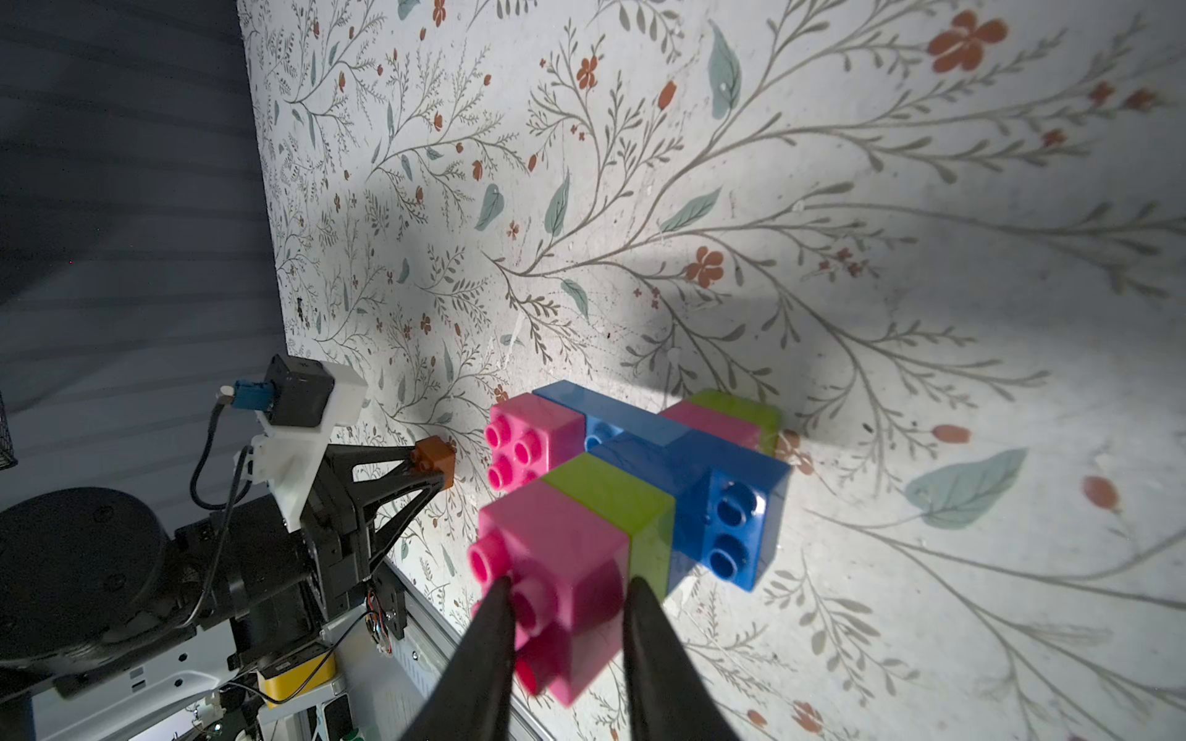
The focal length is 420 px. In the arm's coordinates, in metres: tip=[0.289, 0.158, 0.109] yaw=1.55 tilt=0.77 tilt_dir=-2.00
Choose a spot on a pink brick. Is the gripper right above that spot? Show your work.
Pink brick: pixel (553, 553)
Where the gripper would land: (578, 599)
Offset right in the picture: about 0.001 m
Offset up in the picture: about 0.015 m
Picture right, in the arm's axes = (cos(yaw), sin(yaw)) = (cos(1.55), sin(1.55)) = (0.021, 1.000)
Picture up, in the arm's axes = (-sin(yaw), cos(yaw)) = (-1.000, 0.021)
Move = offset right * picture right + offset up * picture up = 0.001 * (0.021, 1.000) + 0.015 * (-1.000, 0.021) = (-0.015, 0.001) m
New position = tip + move = (0.289, 0.158) + (-0.015, 0.001) = (0.274, 0.159) m
Distance to move = sqrt((-0.015)^2 + 0.001^2) = 0.015 m
Lined up (within 0.02 m)? 0.015 < 0.02, so yes
